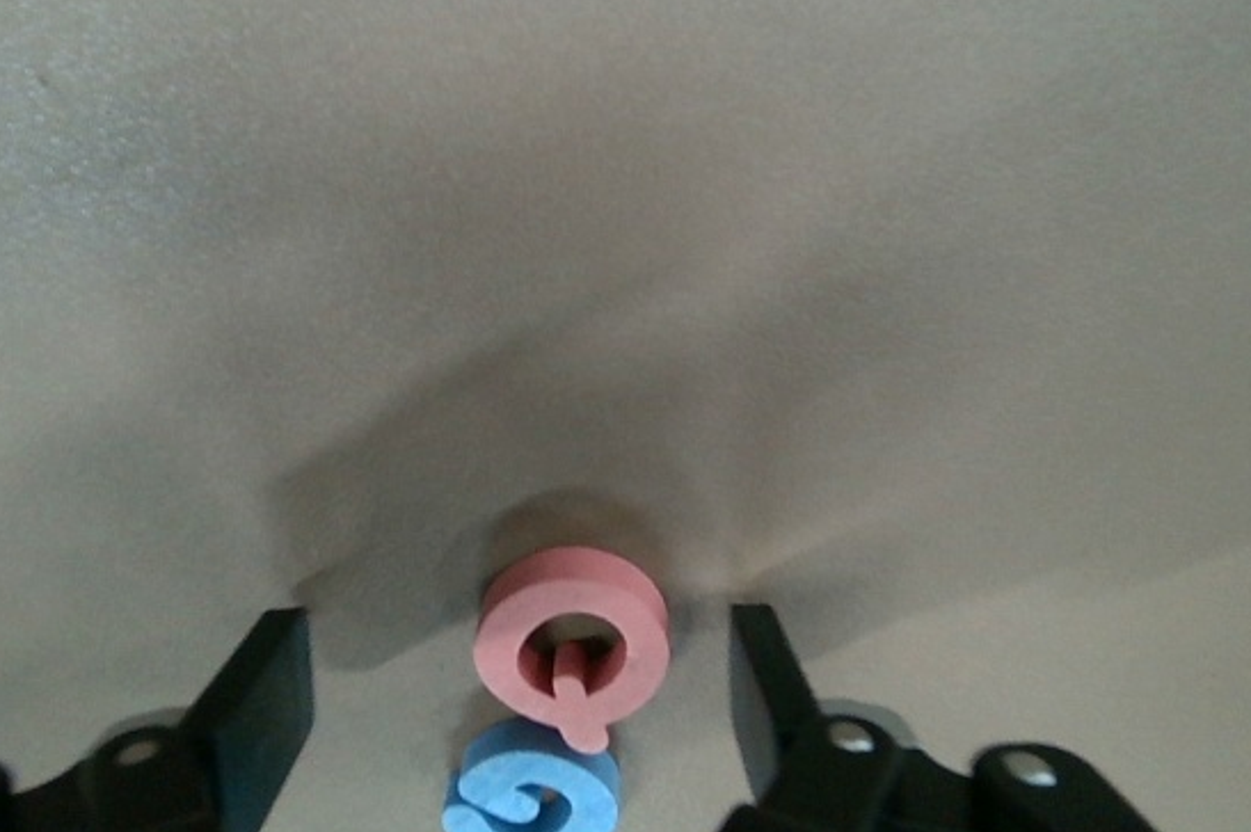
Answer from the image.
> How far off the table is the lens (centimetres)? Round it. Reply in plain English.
The camera is 12 cm above the table.
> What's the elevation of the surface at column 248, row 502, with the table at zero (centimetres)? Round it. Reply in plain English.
Relative to the table, the height of the surface at column 248, row 502 is 0 cm.
